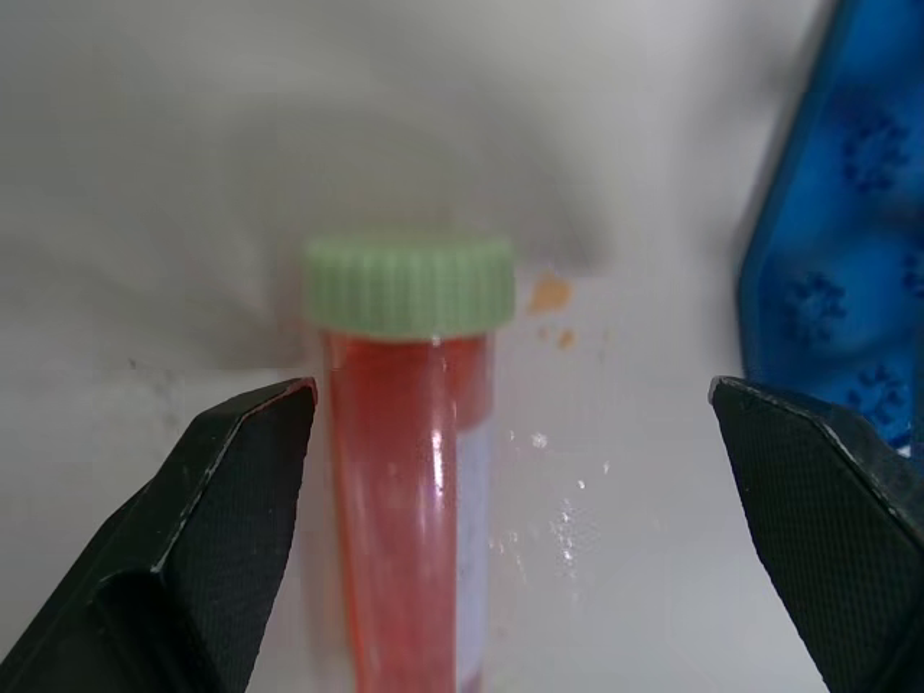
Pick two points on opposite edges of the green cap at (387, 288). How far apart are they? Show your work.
Actual size ≈ 3.6 cm
Endpoints: (306, 288), (513, 288)
Apparent size = 513 - 306 = 207 px
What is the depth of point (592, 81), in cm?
10.5
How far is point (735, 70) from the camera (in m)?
0.112
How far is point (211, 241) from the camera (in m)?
0.095
